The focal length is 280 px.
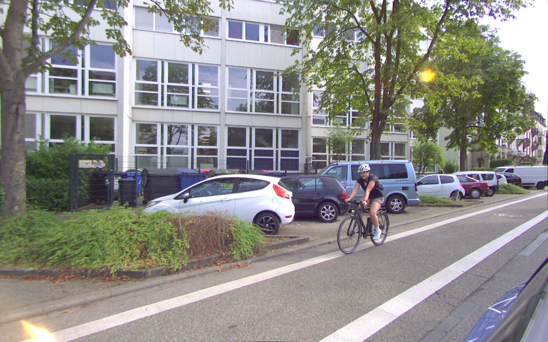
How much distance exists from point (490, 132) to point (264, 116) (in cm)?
1823

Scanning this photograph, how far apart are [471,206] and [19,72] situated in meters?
15.5

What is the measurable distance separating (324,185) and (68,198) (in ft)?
27.4

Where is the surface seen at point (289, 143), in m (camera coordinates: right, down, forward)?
(1.50, -1.86, 22.23)

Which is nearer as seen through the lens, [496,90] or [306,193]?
[306,193]

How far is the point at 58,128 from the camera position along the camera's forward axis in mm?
19112

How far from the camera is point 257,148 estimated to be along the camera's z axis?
1860 centimetres

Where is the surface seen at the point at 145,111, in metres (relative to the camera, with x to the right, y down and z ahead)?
(-7.51, -3.25, 16.99)

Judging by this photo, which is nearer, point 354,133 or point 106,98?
point 106,98

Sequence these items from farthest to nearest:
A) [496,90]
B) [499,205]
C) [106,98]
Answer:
1. [496,90]
2. [106,98]
3. [499,205]

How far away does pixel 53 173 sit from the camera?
31.4 ft

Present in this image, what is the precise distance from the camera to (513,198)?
16.9m

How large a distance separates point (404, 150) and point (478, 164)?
19718 mm

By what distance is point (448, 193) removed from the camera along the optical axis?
14.9 m

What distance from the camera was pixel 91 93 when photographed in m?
15.1

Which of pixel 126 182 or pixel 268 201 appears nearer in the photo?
pixel 268 201

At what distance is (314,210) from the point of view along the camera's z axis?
8.72 m

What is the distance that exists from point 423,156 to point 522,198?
1315 cm

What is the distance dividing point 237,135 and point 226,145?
4704 millimetres

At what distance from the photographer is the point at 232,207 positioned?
663 cm

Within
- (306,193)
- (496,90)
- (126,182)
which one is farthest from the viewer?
(496,90)

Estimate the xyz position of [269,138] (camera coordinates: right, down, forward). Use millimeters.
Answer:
(-108, -2202, 22097)

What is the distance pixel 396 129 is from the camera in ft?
92.6
